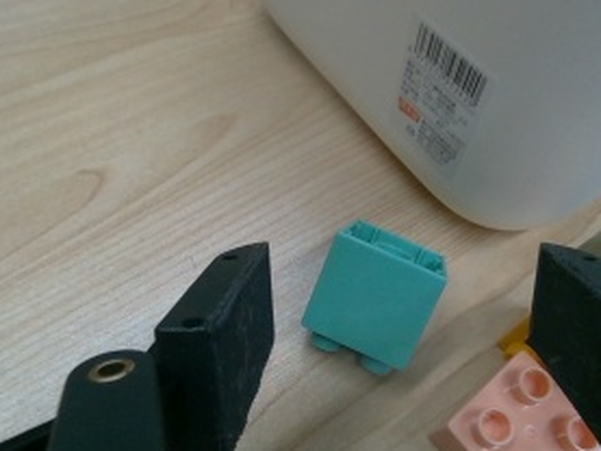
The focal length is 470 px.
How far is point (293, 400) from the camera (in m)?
0.13
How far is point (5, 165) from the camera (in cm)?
15.4
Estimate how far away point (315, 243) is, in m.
0.16
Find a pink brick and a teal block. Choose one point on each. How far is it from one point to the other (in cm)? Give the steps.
Pink brick: pixel (515, 441), depth ≈ 11.7 cm
Teal block: pixel (382, 280), depth ≈ 12.4 cm
Gap in the image plane ≈ 5.2 cm
Depth gap = 12.4 − 11.7 = 0.7 cm
Distance = √(gap in the image plane² + depth gap²) = √(5.2² + 0.7²) = 5.2 cm
